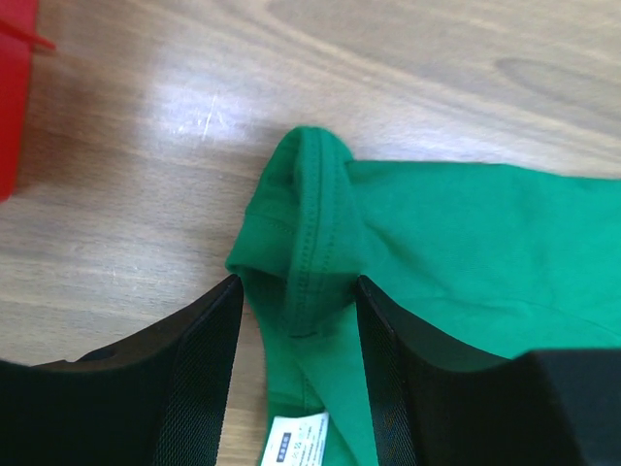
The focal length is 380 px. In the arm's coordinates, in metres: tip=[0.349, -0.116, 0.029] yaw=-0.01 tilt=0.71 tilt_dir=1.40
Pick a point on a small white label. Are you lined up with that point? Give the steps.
Small white label: at (296, 441)
Spot straight below the gripper: (296, 285)
Gap right in the picture: about 0.000 m
Gap up in the picture: about -0.076 m
Picture right, in the arm's axes = (cos(yaw), sin(yaw)) = (cos(-0.01), sin(-0.01)) = (1.000, -0.010)
Picture up, in the arm's axes = (-sin(yaw), cos(yaw)) = (0.010, 1.000)
Move = gap right * picture right + gap up * picture up = 0.000 * (1.000, -0.010) + (-0.076) * (0.010, 1.000) = (-0.001, -0.076) m
Target = tip + move = (0.349, -0.116) + (-0.001, -0.076) = (0.348, -0.192) m
Length of the move = sqrt((-0.001)^2 + (-0.076)^2) = 0.076 m
Lined up (within 0.02 m)? 0.076 >= 0.02, so no
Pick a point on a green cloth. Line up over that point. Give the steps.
Green cloth: at (499, 252)
Spot straight below the gripper: (296, 285)
Gap right in the picture: about 0.092 m
Gap up in the picture: about 0.008 m
Picture right, in the arm's axes = (cos(yaw), sin(yaw)) = (cos(-0.01), sin(-0.01)) = (1.000, -0.010)
Picture up, in the arm's axes = (-sin(yaw), cos(yaw)) = (0.010, 1.000)
Move = gap right * picture right + gap up * picture up = 0.092 * (1.000, -0.010) + 0.008 * (0.010, 1.000) = (0.092, 0.007) m
Target = tip + move = (0.349, -0.116) + (0.092, 0.007) = (0.441, -0.109) m
Length of the move = sqrt(0.092^2 + 0.007^2) = 0.092 m
Already lined up (within 0.02 m)? 0.092 >= 0.02, so no
